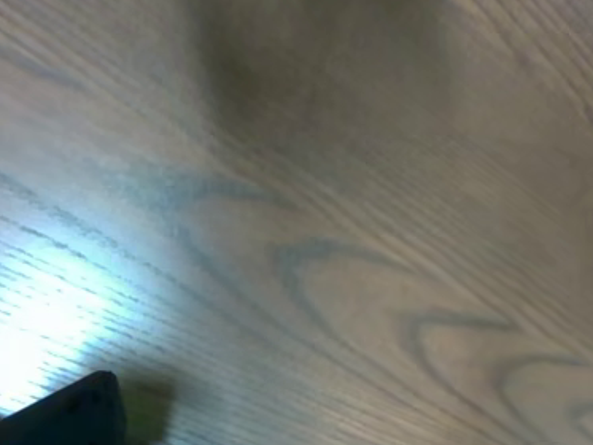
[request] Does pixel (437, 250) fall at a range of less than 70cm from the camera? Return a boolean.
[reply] true
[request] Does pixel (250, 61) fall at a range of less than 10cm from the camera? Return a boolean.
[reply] false
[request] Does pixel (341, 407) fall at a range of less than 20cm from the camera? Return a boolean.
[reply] false
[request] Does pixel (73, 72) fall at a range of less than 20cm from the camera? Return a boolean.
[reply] false
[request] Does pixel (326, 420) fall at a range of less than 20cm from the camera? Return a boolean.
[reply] false
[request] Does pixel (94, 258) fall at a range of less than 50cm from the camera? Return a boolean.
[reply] true
